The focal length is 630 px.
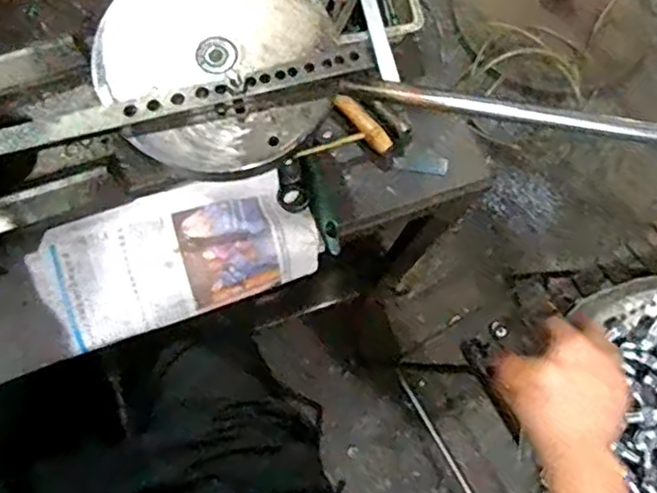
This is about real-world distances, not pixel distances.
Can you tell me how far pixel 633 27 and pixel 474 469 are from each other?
101.6cm

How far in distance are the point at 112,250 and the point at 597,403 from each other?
1.303 feet

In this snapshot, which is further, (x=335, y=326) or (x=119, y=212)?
(x=335, y=326)

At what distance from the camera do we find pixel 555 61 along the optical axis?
4.469 ft

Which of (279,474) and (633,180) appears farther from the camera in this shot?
(633,180)

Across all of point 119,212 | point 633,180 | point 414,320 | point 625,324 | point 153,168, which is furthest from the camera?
point 633,180

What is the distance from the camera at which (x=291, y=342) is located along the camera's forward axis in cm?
129.5

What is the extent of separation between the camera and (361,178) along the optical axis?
0.612m

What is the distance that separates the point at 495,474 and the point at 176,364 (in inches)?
33.30

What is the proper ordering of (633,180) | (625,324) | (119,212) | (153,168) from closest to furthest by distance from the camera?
(153,168) < (119,212) < (625,324) < (633,180)

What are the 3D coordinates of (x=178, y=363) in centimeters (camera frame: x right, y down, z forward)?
(-14.3, 10.8, 59.8)

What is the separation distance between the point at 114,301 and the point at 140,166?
13.8 cm

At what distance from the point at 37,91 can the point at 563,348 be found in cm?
45.8

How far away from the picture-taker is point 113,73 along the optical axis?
0.467 meters

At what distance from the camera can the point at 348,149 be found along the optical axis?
2.044ft

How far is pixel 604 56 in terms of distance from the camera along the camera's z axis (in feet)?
4.829

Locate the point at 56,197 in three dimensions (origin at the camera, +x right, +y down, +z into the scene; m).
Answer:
(-0.203, -0.037, 0.454)

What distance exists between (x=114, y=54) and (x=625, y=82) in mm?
1347

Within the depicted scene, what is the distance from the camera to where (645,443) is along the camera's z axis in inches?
24.49

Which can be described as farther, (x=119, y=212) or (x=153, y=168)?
(x=119, y=212)

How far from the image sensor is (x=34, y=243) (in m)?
0.531

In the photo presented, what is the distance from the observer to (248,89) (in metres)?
0.458

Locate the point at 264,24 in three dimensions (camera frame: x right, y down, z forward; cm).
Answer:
(-5.2, -17.7, 48.6)
